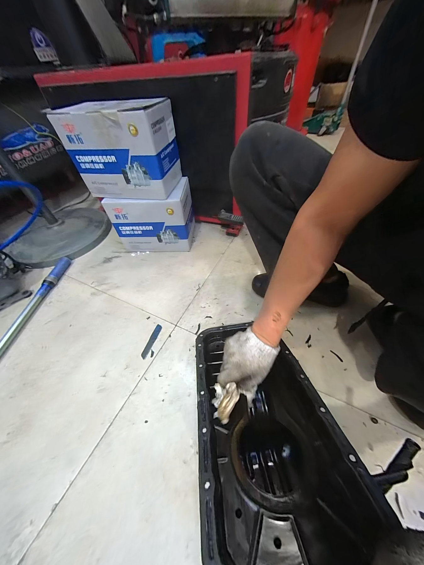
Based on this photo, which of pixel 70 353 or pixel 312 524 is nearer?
pixel 312 524

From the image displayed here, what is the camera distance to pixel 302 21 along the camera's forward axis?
1.001 meters

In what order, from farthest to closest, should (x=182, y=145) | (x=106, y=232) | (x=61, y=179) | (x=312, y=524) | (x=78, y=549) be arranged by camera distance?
(x=61, y=179) > (x=106, y=232) > (x=182, y=145) > (x=78, y=549) > (x=312, y=524)

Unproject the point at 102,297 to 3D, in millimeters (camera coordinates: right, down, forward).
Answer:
(-379, 53, 632)

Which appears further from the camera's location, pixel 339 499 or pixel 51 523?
pixel 51 523

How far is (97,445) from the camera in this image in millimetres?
381

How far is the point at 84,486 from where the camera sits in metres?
0.345

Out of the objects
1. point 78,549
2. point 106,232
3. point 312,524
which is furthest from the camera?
point 106,232

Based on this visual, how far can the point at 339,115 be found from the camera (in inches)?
69.61

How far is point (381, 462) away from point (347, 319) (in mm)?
306

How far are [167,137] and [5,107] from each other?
0.796 m

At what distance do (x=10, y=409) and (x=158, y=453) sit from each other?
1.252 feet

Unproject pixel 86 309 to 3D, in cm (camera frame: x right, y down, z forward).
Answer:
(-41.7, 8.8, 60.6)

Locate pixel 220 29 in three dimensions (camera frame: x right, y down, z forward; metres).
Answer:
(0.025, -0.804, 0.581)

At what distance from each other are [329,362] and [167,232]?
651 mm

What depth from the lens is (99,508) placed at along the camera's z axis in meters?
0.326

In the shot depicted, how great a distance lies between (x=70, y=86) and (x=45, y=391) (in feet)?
3.166

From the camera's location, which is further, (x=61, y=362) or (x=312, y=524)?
(x=61, y=362)

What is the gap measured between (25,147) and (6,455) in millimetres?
1135

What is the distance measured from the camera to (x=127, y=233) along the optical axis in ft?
2.312

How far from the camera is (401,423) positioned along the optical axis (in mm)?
373

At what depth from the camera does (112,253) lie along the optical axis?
79.1 centimetres

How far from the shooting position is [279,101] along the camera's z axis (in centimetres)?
57.8
